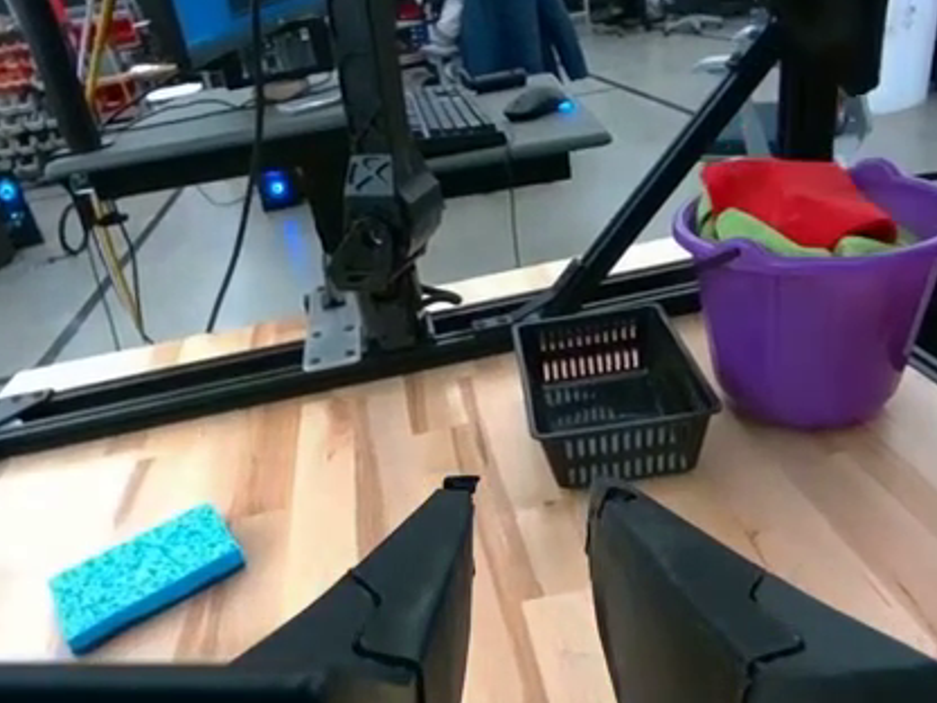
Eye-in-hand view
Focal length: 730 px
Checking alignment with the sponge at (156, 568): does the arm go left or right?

left

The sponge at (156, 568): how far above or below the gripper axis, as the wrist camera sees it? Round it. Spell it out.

down: eight inches

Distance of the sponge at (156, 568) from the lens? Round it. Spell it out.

seventeen inches

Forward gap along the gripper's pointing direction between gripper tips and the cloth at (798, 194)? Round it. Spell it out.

fourteen inches

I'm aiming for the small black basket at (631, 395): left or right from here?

right

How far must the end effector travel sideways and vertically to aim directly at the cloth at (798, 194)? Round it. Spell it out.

right: seven inches, up: zero inches

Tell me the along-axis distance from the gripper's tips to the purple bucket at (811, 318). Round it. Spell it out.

twelve inches

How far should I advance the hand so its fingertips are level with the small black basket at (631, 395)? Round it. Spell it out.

sixteen inches

